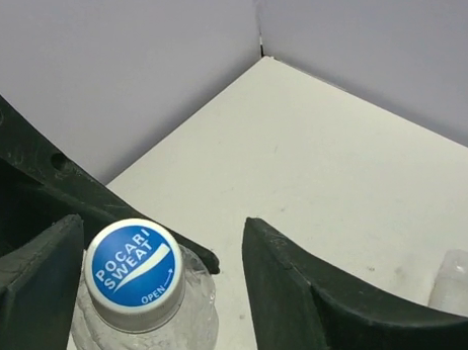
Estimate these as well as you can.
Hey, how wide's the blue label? Close to 1.0 in.
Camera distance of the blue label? About 5.1 in from the camera.
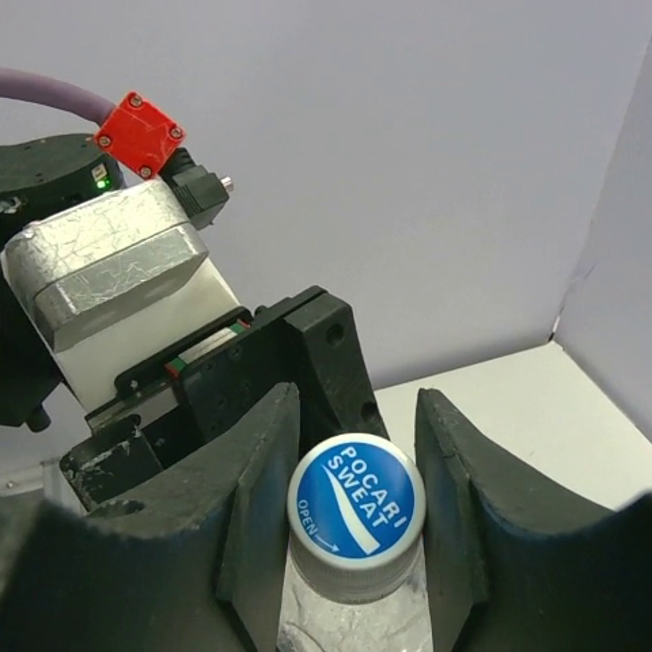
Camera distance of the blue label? About 4.8 in from the camera.
